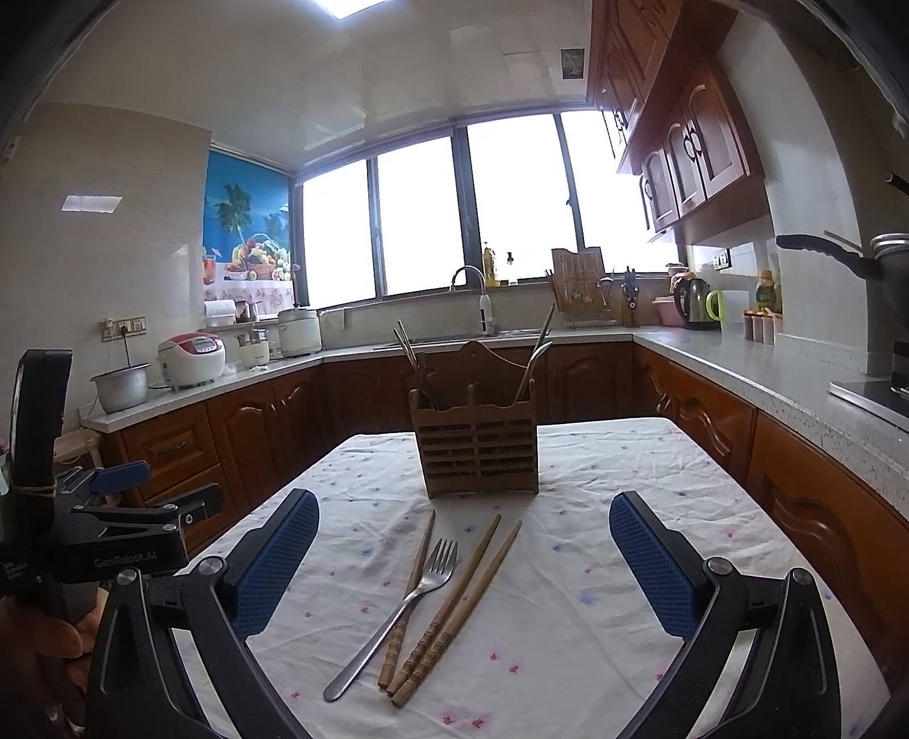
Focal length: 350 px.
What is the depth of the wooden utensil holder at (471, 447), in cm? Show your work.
True size ~ 13.1 cm
Edges: (418, 446), (536, 436)
Size in pixels = sqrt((536 - 418)**2 + (446 - 436)**2) = 118 px
Distance from the camera = focal length * true size / size in pixels = 350 * 13.1 / 118 = 38.9 cm
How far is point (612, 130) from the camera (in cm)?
137.6
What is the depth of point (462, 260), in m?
1.859
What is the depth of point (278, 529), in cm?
7.7
